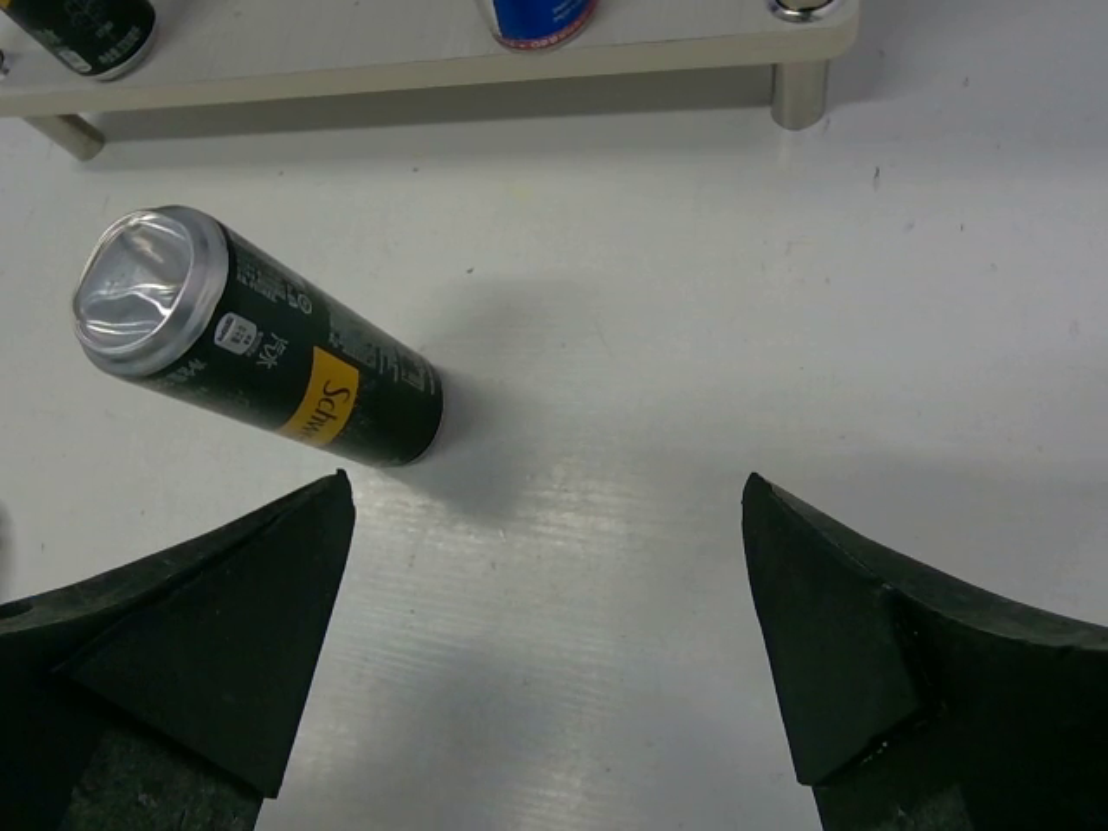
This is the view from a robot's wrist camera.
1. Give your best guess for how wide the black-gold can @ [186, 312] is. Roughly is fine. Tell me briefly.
Maybe 0.05 m.
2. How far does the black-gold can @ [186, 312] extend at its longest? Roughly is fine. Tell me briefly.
close to 0.14 m
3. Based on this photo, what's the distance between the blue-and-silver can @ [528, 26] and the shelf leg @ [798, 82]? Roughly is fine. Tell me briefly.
roughly 0.12 m
